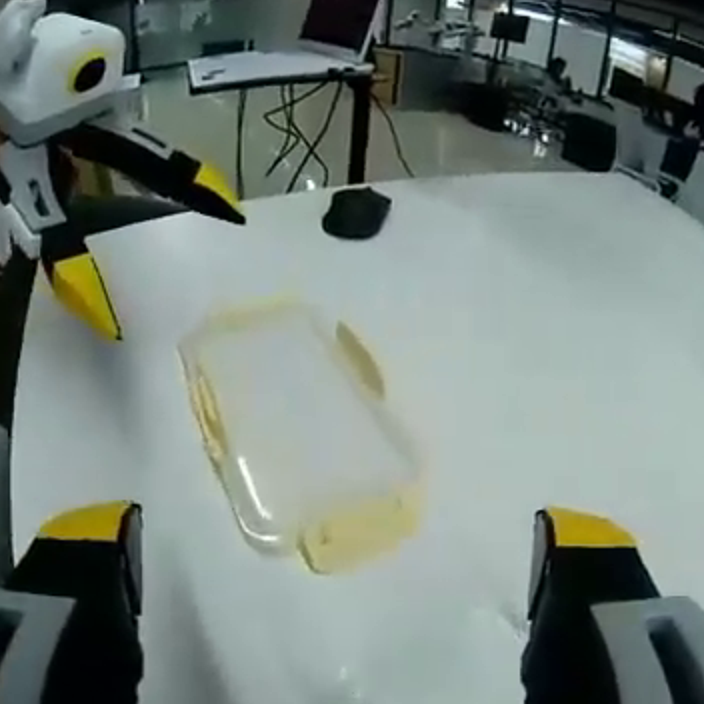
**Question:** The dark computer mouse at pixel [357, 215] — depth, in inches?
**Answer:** It's roughly 16.9 in from the lens.

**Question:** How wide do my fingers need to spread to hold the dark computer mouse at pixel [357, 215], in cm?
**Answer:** I'd estimate 5.9 cm.

